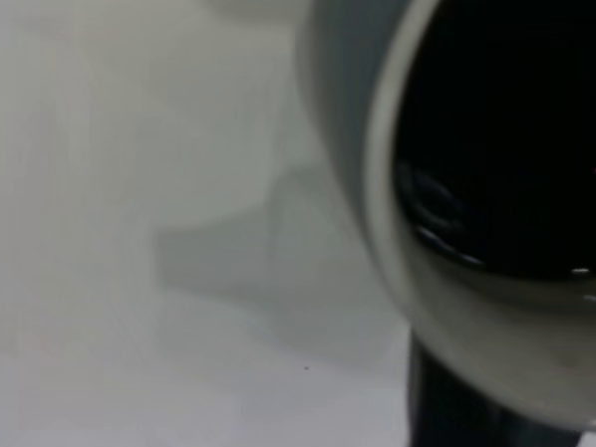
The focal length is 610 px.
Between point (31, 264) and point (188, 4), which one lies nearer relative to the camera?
point (188, 4)

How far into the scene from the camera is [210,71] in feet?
0.579

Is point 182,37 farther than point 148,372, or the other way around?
point 148,372

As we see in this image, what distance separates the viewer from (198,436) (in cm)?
23.7

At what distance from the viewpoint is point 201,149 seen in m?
0.187

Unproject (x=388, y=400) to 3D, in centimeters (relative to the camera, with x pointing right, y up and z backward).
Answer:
(3.3, -6.6, -22.6)

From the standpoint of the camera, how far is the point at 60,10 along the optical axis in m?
0.172

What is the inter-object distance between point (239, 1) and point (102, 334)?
0.124 metres

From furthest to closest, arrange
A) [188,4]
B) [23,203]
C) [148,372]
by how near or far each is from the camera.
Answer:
[148,372]
[23,203]
[188,4]

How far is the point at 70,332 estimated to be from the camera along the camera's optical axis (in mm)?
219

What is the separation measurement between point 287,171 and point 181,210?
1.45 inches

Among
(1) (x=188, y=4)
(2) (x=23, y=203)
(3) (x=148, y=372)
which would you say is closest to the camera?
(1) (x=188, y=4)

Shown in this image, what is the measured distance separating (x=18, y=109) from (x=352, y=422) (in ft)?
0.518

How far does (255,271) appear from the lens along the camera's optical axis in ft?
0.670

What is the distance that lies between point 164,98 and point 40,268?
76mm

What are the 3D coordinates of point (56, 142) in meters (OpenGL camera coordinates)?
(-0.074, 0.025, -0.188)

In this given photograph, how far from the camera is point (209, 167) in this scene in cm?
18.9

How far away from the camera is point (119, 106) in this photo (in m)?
0.182

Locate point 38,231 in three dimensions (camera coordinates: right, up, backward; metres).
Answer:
(-0.085, -0.003, -0.202)

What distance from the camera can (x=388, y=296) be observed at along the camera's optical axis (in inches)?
8.16

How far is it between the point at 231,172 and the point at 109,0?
0.058 m

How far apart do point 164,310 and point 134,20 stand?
9.6 cm

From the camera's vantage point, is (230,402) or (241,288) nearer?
(241,288)
